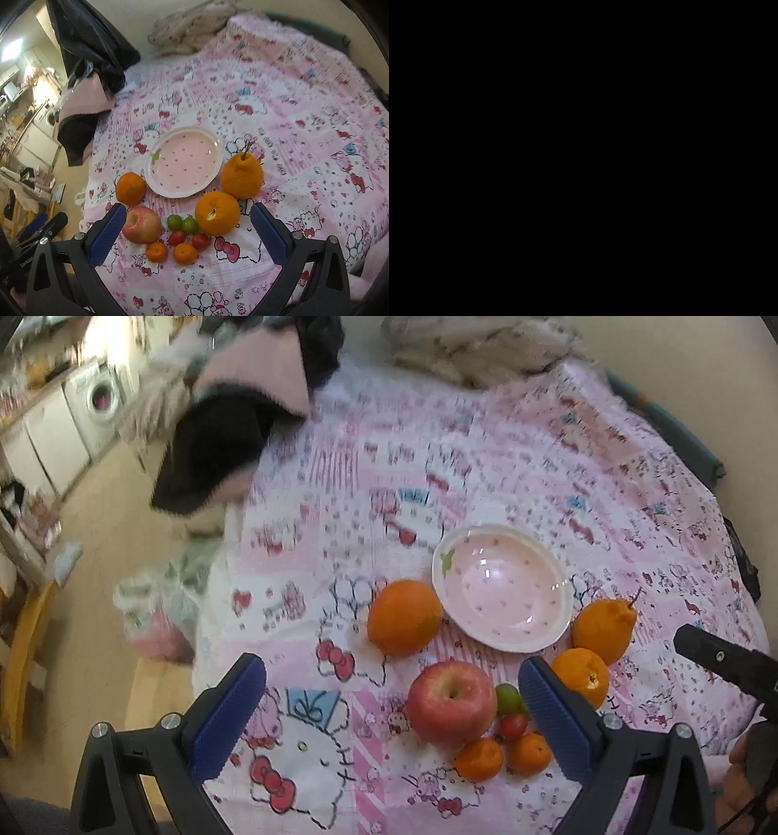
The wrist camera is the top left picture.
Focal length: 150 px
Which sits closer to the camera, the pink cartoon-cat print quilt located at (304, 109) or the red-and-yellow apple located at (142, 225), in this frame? The red-and-yellow apple.
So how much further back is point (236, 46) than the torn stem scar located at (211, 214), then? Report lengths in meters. About 0.308 m.
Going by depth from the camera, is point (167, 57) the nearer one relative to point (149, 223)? No.
